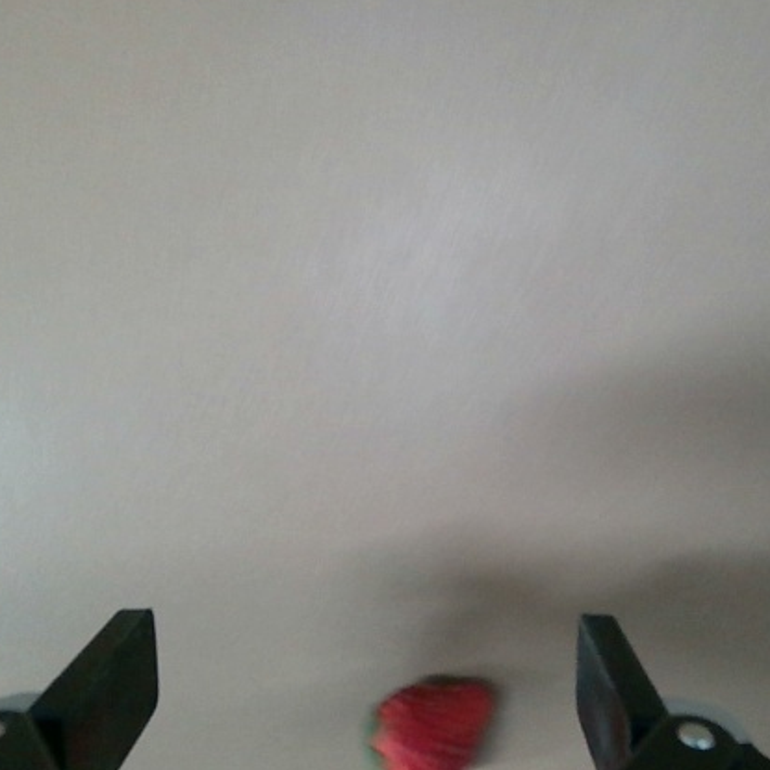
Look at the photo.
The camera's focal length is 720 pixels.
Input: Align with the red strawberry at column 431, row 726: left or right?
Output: right
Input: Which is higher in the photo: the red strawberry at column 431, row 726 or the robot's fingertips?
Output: the robot's fingertips
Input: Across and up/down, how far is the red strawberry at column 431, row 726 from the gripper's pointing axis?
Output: 1.4 centimeters right / 4.9 centimeters down
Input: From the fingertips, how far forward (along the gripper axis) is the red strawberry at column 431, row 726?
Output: 3.9 centimeters
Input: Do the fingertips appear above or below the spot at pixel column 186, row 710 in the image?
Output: above
